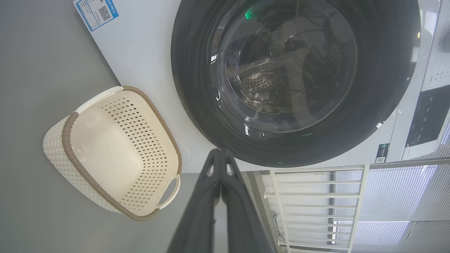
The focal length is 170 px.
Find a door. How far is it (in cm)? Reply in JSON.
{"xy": [197, 70], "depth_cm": 36.8}
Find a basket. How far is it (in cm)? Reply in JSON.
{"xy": [66, 133], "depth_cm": 24.9}
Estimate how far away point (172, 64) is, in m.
0.363
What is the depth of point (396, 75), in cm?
27.8
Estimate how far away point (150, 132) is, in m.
0.463
